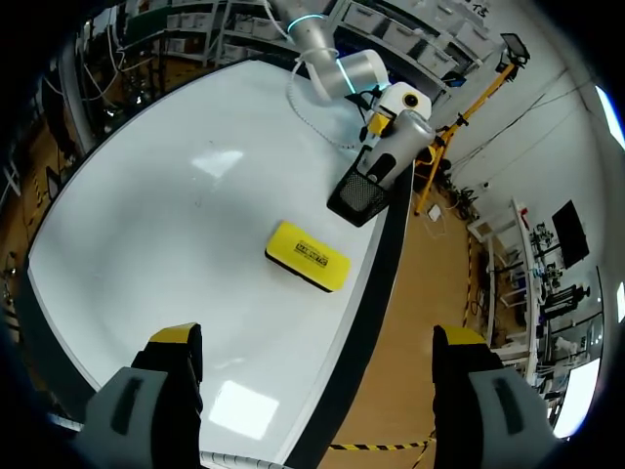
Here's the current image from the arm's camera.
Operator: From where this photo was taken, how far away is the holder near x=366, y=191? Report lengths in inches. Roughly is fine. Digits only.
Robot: 11
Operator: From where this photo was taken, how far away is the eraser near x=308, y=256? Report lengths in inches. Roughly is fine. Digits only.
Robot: 10
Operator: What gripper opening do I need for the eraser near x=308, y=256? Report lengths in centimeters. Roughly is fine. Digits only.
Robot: 5
